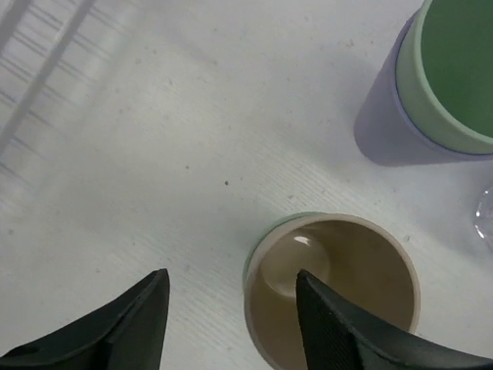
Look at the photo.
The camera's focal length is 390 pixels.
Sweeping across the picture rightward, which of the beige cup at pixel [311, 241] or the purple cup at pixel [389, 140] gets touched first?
the beige cup
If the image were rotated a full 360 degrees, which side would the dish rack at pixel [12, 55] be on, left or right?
left
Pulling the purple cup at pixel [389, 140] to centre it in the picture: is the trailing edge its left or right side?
right
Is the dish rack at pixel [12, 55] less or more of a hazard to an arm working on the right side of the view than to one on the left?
less
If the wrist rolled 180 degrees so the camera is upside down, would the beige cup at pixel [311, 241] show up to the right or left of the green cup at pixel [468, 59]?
right
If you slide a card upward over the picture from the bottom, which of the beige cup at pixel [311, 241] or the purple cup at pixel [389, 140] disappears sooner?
the beige cup
